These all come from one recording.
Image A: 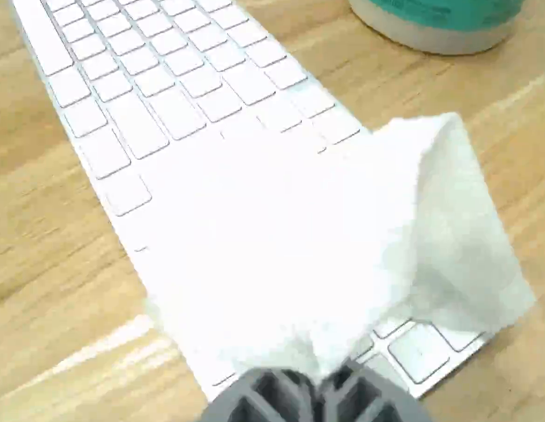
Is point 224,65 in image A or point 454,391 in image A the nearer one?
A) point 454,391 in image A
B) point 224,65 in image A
A
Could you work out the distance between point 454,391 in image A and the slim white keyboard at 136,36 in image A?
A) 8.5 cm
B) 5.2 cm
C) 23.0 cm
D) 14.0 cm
C
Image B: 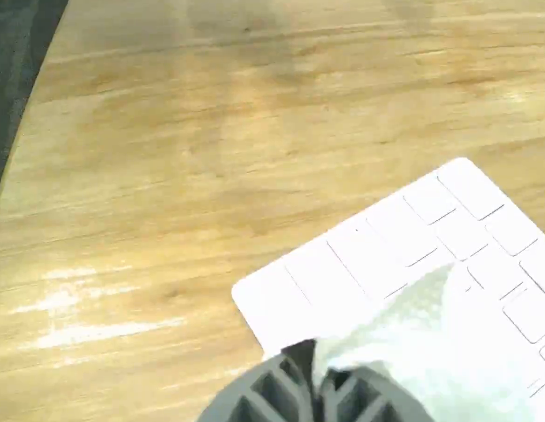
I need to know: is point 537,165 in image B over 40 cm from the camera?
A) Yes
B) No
B
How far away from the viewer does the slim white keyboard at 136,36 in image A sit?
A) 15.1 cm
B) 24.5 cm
B
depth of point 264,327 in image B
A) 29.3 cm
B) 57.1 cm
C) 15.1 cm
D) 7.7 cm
C
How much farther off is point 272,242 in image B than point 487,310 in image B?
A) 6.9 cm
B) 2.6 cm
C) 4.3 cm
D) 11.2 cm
B
